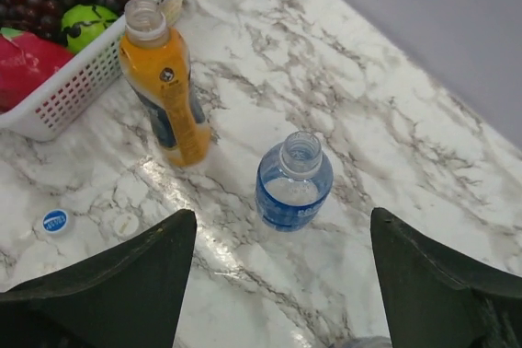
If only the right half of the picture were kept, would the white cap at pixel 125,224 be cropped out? yes
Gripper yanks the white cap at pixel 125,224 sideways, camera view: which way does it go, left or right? right
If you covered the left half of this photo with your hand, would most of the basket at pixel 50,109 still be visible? no
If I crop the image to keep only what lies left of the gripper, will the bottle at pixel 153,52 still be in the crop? yes
